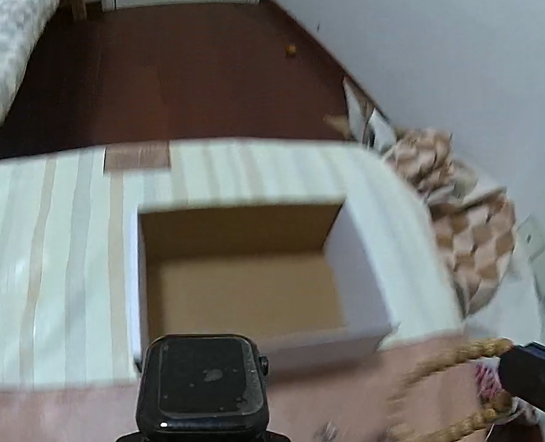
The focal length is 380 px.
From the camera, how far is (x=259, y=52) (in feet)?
5.43

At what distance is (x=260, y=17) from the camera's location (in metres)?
2.00

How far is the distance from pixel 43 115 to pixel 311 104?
974mm

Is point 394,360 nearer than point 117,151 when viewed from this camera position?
Yes

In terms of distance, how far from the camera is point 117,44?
156.4 cm

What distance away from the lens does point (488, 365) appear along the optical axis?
2.113ft

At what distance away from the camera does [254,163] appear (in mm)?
439

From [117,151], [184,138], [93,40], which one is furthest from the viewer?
[93,40]

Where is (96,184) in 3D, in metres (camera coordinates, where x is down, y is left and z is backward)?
(-0.045, 0.185, -0.379)

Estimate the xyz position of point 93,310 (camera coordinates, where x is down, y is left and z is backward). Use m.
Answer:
(0.072, 0.150, -0.289)

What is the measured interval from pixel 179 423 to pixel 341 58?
1.68m

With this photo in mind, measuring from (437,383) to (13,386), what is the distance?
0.37 meters

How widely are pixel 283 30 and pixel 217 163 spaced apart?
5.825 feet

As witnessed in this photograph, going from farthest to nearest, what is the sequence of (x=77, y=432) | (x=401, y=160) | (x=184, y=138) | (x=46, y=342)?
1. (x=184, y=138)
2. (x=401, y=160)
3. (x=46, y=342)
4. (x=77, y=432)

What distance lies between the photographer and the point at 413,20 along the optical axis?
105.4 cm

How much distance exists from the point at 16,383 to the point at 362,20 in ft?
5.02

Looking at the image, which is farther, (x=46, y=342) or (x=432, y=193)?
(x=432, y=193)

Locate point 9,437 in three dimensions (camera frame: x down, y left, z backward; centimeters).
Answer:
(15.9, 19.8, -20.3)

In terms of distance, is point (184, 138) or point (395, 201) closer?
point (395, 201)

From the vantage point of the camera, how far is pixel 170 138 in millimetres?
1149

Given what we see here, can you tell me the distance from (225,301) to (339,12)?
1.54m

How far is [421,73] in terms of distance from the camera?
1.08 metres

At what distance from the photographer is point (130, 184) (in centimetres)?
38.6
